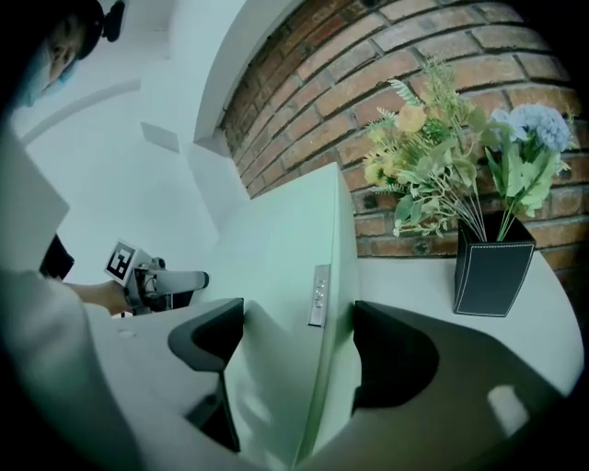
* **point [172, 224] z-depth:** 52.5cm
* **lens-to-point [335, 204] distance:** 9.6cm
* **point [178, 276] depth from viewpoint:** 15.1cm
